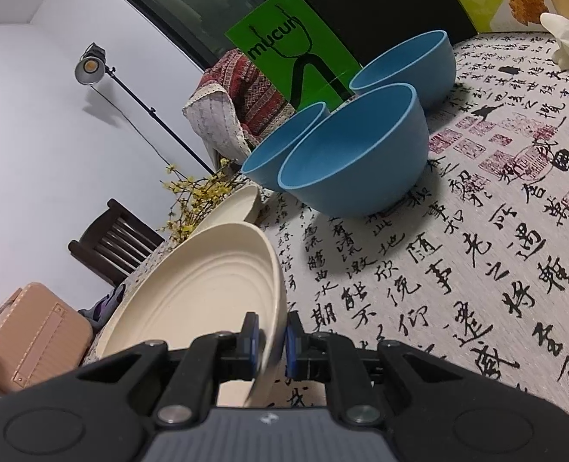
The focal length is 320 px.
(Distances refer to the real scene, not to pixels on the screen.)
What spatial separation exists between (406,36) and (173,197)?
1722 millimetres

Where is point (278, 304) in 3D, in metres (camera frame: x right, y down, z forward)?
(-0.002, 0.030, 0.128)

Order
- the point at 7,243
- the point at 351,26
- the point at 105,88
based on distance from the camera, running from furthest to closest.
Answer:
the point at 105,88 → the point at 7,243 → the point at 351,26

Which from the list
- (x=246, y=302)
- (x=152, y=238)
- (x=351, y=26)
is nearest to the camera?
(x=246, y=302)

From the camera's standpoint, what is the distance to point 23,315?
582 millimetres

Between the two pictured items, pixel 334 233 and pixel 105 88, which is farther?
pixel 105 88

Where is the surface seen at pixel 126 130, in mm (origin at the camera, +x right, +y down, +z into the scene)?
(-1067, -702, 1918)

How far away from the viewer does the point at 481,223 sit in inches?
7.63

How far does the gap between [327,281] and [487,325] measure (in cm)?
14.7

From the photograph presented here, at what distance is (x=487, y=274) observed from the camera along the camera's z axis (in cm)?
16.5

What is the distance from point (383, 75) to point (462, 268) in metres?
0.35

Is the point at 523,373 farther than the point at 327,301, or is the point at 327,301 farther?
the point at 327,301

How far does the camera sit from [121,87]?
169.8 centimetres

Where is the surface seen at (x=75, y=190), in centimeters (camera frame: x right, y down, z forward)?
(-95.8, -20.0, 124.2)

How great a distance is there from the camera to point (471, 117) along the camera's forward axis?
284mm

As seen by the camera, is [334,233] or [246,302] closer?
[246,302]

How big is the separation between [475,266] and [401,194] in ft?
0.31

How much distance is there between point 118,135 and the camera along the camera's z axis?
5.888ft

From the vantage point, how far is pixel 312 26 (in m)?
0.56

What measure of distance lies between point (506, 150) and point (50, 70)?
7.728 ft

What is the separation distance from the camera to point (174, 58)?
1816mm

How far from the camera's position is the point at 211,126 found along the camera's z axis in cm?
118.8

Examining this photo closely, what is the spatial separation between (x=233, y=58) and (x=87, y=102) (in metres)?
1.19
